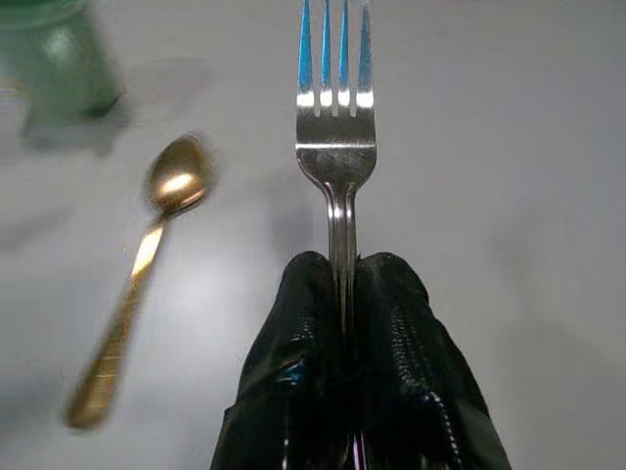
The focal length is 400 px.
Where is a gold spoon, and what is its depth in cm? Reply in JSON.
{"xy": [179, 173], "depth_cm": 24.9}
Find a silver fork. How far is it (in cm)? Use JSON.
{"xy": [335, 142], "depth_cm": 11.5}
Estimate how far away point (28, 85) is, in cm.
29.7
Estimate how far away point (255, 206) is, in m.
0.247
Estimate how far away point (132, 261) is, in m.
0.218
